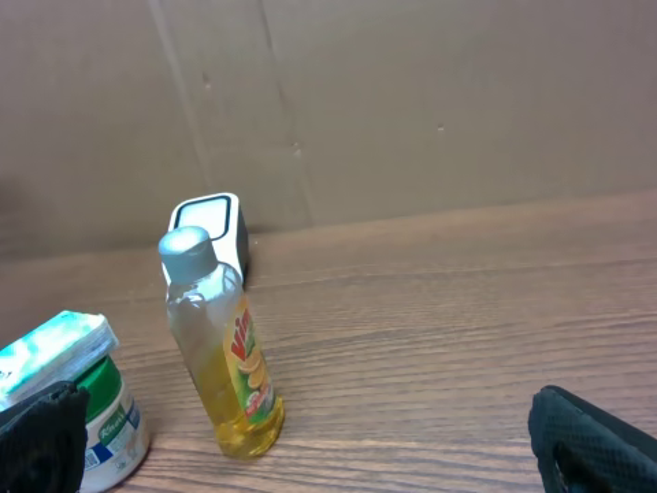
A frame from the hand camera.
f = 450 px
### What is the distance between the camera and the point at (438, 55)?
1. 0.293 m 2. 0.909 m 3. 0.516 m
3.

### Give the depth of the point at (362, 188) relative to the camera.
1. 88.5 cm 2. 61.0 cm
2.

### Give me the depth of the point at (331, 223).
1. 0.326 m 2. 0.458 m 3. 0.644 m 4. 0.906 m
3.

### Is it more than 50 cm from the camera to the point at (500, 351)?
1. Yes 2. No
2.

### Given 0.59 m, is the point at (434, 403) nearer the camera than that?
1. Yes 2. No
1.

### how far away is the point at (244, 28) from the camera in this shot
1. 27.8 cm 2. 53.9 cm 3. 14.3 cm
2.

